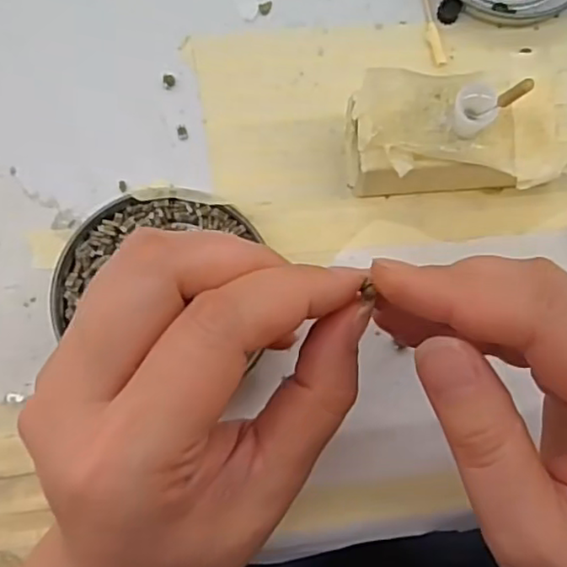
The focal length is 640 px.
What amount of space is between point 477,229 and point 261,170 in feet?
0.289

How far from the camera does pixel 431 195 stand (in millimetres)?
248

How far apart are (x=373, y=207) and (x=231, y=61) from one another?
0.082m

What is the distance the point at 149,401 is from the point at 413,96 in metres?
0.140

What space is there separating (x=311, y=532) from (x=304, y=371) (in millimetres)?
101

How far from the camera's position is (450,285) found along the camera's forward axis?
0.497 ft

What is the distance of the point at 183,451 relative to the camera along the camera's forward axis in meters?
0.145

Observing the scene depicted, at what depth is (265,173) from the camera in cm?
25.5

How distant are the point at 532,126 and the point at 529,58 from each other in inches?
1.04

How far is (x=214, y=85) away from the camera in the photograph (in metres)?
0.261

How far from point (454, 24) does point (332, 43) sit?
0.051 meters

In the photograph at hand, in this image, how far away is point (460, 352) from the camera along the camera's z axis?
14.8 centimetres

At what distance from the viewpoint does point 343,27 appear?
26.1 cm

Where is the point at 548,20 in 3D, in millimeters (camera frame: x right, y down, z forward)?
(112, -110, 254)

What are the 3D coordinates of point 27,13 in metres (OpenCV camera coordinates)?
(-0.099, -0.107, 0.274)

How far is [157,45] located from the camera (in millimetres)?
266

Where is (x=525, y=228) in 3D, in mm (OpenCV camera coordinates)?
(97, -22, 242)

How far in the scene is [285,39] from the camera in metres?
0.262
